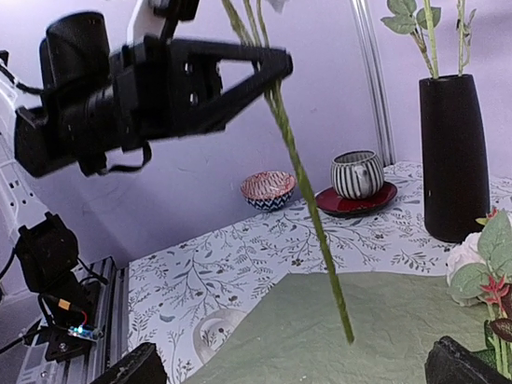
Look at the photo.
| the black vase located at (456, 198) offset left or right of the fingertips (centimetres; positive means left) | -20.5 |
| fingertip plane to the black vase (centimetres) | 26.1 |
